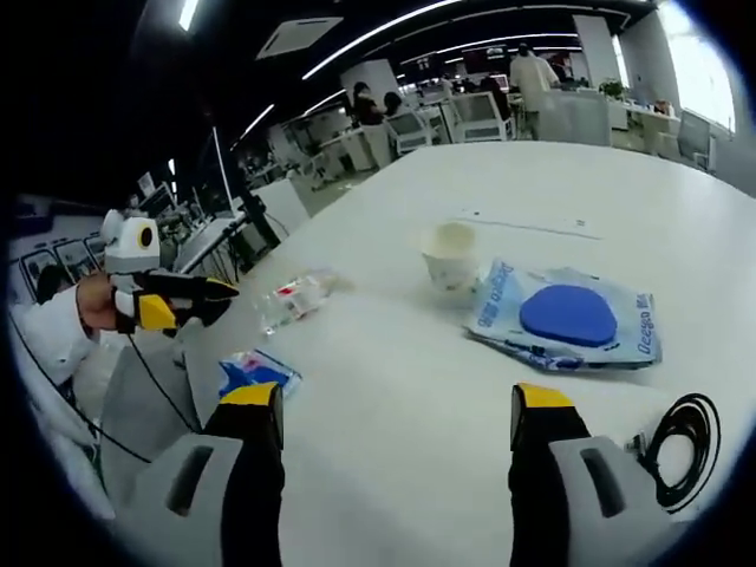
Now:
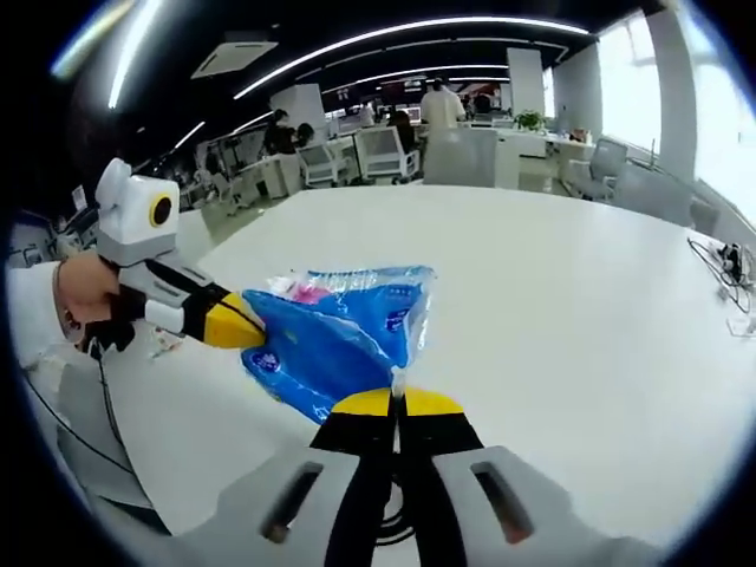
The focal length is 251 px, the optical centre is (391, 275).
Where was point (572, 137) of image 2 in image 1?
[656, 109]
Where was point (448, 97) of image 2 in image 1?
[537, 62]
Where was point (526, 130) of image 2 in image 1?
[612, 99]
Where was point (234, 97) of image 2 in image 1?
[302, 77]
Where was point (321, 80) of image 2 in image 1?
[390, 56]
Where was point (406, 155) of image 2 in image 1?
[504, 121]
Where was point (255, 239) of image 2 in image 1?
[394, 188]
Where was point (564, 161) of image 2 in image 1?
[652, 134]
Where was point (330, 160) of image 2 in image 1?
[422, 127]
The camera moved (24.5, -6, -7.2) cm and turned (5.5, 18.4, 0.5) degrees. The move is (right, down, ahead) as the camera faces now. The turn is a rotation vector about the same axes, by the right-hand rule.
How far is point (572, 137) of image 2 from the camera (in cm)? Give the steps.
In image 1: (656, 109)
Lens distortion: too large to triangulate
Estimated depth ≈ 219.6 cm
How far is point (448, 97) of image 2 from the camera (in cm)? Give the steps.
In image 1: (537, 62)
Lens distortion: too large to triangulate
Estimated depth ≈ 201.1 cm
